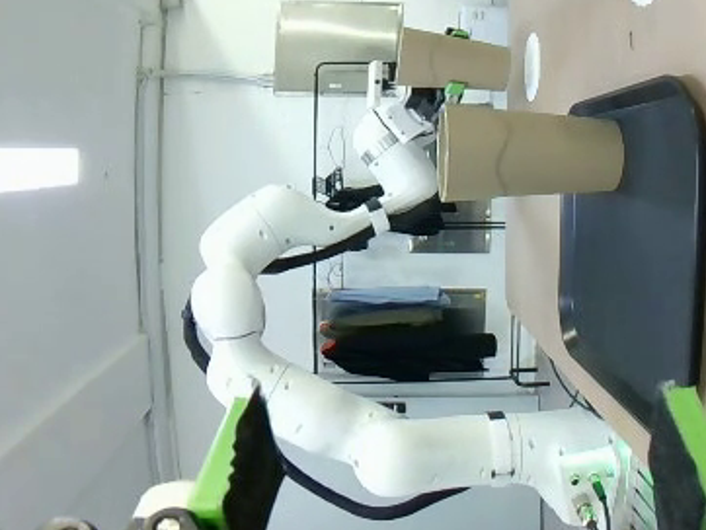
please estimate depth for the point at (332,371)
[a] 23.3 ft [b] 37.9 ft [c] 14.4 ft
[c]
Please report the distance between the lens and the point at (197,18).
[a] 33.0 ft [b] 13.6 ft [c] 21.2 ft [d] 8.8 ft
[b]
Camera-to-point at (153,121) range?
[a] 24.5 ft [b] 3.9 ft [c] 7.2 ft [d] 13.3 ft
[d]
how far is it the point at (394,275) to the point at (153,121)
[a] 5.7 ft [b] 3.2 ft
[a]
depth of the point at (582,306)
[a] 3.5 ft [b] 2.3 ft
[b]
Of the two, the point at (100,326) and the point at (394,275), which one is farther back?
[a] the point at (100,326) [b] the point at (394,275)
[b]
